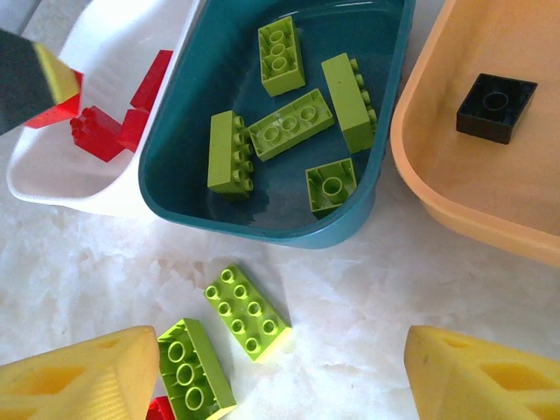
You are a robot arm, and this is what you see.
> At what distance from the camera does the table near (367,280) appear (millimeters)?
218 mm
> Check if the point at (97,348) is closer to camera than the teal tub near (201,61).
yes
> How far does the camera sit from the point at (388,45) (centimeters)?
27.0 cm
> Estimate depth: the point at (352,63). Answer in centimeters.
24.4 cm
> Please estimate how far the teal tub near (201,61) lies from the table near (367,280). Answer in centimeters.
21.0 cm
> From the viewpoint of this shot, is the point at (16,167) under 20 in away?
yes
